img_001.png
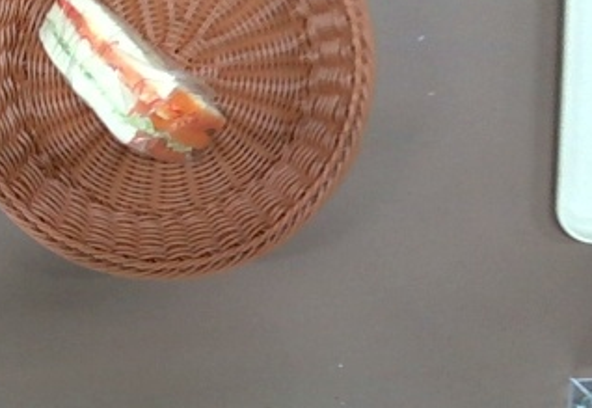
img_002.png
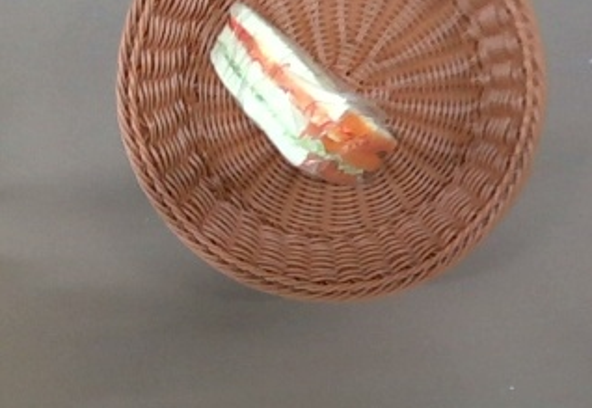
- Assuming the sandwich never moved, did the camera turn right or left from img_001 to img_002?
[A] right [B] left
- B
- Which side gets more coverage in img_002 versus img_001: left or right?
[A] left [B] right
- A
